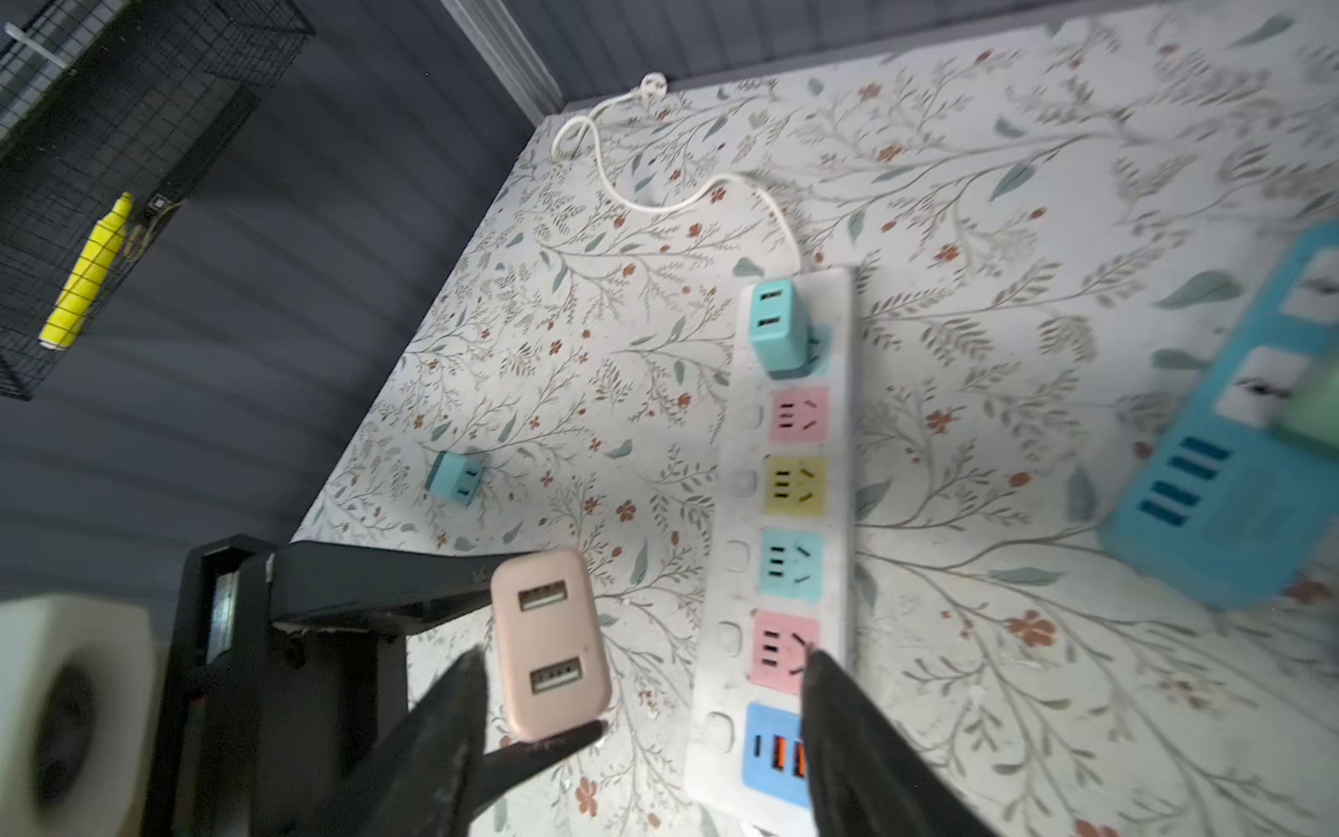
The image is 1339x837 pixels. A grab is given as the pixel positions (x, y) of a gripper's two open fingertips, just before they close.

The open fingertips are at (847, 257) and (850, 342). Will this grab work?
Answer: No

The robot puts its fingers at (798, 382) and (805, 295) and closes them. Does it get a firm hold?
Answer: Yes

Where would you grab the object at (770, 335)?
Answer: [[743, 336], [833, 343]]

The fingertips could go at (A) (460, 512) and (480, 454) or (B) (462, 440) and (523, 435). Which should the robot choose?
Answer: A

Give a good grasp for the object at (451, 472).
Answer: [[456, 449], [460, 520]]

